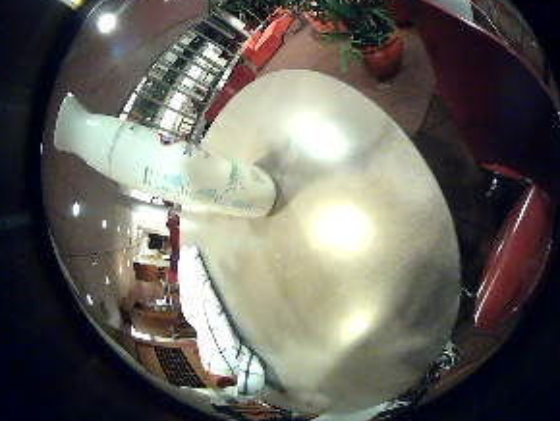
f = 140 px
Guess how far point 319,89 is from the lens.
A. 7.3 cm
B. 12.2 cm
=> B
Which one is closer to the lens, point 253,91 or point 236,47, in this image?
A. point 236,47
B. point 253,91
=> B
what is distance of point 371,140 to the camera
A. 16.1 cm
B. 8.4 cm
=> B
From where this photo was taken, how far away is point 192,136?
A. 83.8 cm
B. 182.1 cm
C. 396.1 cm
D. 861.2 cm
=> C
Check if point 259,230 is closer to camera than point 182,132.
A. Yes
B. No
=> A
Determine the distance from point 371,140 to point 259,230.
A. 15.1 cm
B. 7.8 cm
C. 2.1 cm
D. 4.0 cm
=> A
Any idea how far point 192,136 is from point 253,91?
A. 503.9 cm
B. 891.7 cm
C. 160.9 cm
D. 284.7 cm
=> A
